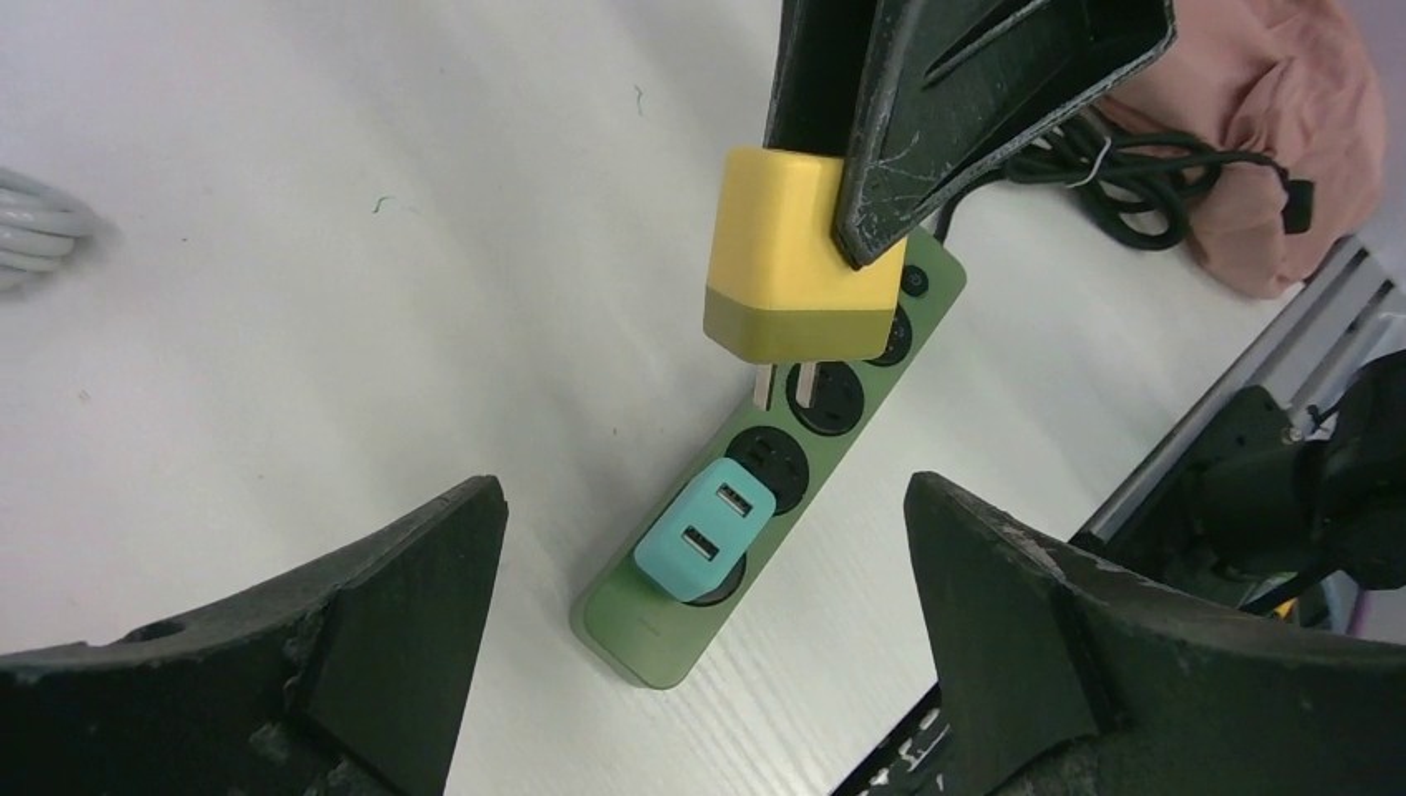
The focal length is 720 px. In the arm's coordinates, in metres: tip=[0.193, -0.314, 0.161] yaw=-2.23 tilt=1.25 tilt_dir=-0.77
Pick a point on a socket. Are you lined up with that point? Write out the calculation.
Socket: at (647, 630)
Going straight down, the gripper lands at: (591, 571)
Error right in the picture ≈ 0.018 m
Error up in the picture ≈ -0.023 m
Picture right, in the arm's axes = (cos(yaw), sin(yaw)) = (cos(-2.23), sin(-2.23)) = (-0.612, -0.790)
Picture up, in the arm's axes = (-sin(yaw), cos(yaw)) = (0.790, -0.612)
Move = error right · picture right + error up · picture up = 0.018 · (-0.612, -0.790) + (-0.023) · (0.790, -0.612) = (-0.029, 0.000) m
Goal = tip + move = (0.193, -0.314) + (-0.029, 0.000) = (0.164, -0.314) m
Length of the move = √((-0.029)² + 0.000²) = 0.029 m
Lined up (within 0.02 m)? 0.029 ≥ 0.02, so no
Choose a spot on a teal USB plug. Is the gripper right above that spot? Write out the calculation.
Teal USB plug: at (695, 543)
Going straight down, the gripper lands at: (591, 571)
Error right in the picture ≈ 0.022 m
Error up in the picture ≈ 0.002 m
Picture right, in the arm's axes = (cos(yaw), sin(yaw)) = (cos(-2.23), sin(-2.23)) = (-0.612, -0.790)
Picture up, in the arm's axes = (-sin(yaw), cos(yaw)) = (0.790, -0.612)
Move = error right · picture right + error up · picture up = 0.022 · (-0.612, -0.790) + 0.002 · (0.790, -0.612) = (-0.012, -0.019) m
Goal = tip + move = (0.193, -0.314) + (-0.012, -0.019) = (0.181, -0.333) m
Length of the move = √((-0.012)² + (-0.019)²) = 0.022 m
Lined up (within 0.02 m)? 0.022 ≥ 0.02, so no
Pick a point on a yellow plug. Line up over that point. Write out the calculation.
Yellow plug: at (798, 307)
Going straight down, the gripper lands at: (591, 571)
Error right in the picture ≈ 0.016 m
Error up in the picture ≈ 0.038 m
Picture right, in the arm's axes = (cos(yaw), sin(yaw)) = (cos(-2.23), sin(-2.23)) = (-0.612, -0.790)
Picture up, in the arm's axes = (-sin(yaw), cos(yaw)) = (0.790, -0.612)
Move = error right · picture right + error up · picture up = 0.016 · (-0.612, -0.790) + 0.038 · (0.790, -0.612) = (0.020, -0.036) m
Goal = tip + move = (0.193, -0.314) + (0.020, -0.036) = (0.213, -0.350) m
Length of the move = √(0.020² + (-0.036)²) = 0.041 m
Lined up already (within 0.02 m)? 0.041 ≥ 0.02, so no
